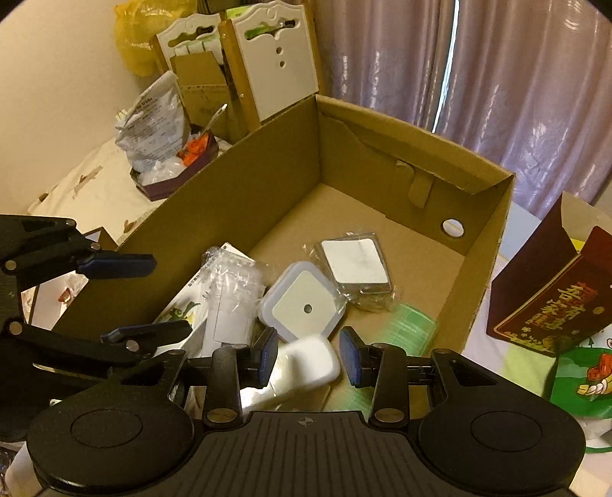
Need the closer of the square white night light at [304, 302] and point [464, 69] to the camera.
square white night light at [304, 302]

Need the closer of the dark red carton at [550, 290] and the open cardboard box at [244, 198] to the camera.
dark red carton

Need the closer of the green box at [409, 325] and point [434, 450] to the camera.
point [434, 450]

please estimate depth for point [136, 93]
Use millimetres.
1039

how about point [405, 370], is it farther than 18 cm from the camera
No

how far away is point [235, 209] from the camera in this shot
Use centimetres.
25.5

